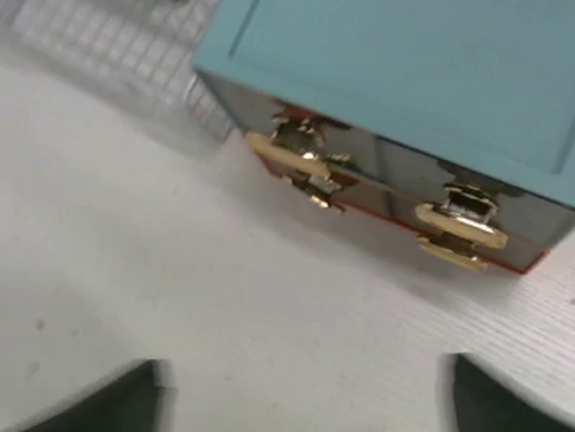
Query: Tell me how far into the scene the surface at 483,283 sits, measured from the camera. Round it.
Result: 0.36m
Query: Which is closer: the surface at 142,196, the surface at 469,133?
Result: the surface at 469,133
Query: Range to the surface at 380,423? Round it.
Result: 0.35m
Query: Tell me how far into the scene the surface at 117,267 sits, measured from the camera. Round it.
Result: 0.41m
